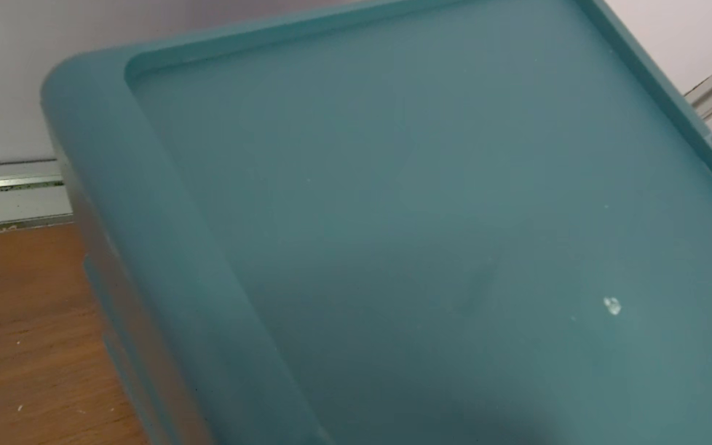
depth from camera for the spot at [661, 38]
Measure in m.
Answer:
Around 0.439 metres
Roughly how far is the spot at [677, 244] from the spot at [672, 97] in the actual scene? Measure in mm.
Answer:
Around 53 millimetres
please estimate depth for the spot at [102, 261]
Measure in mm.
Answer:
Around 99 millimetres
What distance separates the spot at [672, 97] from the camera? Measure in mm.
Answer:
Around 166 millimetres
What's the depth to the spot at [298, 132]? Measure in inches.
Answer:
Around 4.3 inches
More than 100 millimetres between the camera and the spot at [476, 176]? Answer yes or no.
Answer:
Yes
